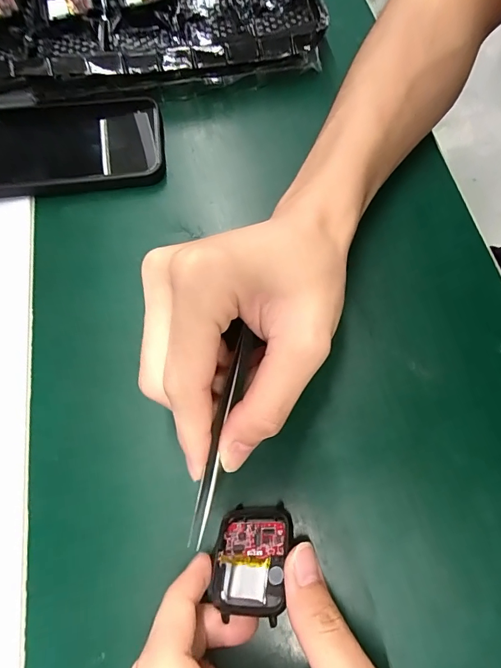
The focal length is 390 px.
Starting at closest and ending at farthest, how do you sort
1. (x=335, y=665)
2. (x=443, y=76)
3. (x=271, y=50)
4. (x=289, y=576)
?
(x=335, y=665) → (x=289, y=576) → (x=443, y=76) → (x=271, y=50)

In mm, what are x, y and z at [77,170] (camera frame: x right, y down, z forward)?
(-118, -112, 287)

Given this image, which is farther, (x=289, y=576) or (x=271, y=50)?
(x=271, y=50)

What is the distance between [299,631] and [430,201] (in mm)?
255

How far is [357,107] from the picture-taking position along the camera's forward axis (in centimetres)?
23.7

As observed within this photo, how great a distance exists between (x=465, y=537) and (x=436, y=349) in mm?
101

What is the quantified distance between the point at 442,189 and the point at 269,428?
20.9cm

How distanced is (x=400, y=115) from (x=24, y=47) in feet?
0.955

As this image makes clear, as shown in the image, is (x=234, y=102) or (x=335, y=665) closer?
(x=335, y=665)

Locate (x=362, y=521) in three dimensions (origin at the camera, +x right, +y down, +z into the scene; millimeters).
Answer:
(57, 95, 185)

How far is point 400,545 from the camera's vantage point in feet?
0.591

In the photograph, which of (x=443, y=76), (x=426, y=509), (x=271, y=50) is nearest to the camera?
(x=426, y=509)

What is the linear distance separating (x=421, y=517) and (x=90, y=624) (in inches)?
9.91

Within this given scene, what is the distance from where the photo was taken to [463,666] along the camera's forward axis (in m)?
0.160

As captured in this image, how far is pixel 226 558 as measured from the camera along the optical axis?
7.15 inches

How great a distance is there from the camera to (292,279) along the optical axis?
0.562 feet

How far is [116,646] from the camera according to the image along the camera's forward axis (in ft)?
0.900

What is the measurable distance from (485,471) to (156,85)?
35.0 cm

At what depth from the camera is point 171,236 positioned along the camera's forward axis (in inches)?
10.86

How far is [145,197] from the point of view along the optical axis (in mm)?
291

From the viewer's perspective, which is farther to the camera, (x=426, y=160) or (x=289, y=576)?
(x=426, y=160)

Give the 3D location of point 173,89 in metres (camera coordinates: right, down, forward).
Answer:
(-0.057, -0.189, 0.319)

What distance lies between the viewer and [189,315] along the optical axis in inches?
6.11
